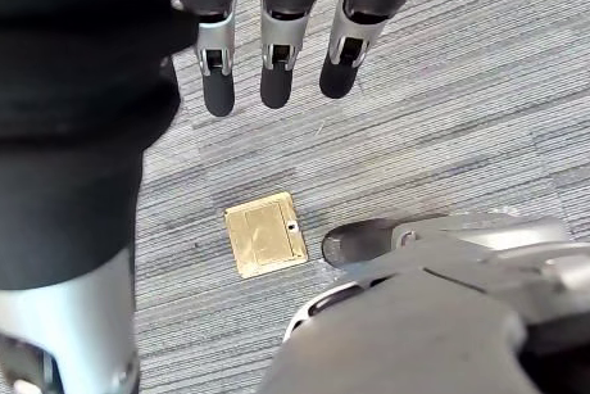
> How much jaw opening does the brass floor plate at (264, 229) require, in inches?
My estimate is 4.5 in.
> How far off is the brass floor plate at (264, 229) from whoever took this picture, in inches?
Depth: 24.3 in.
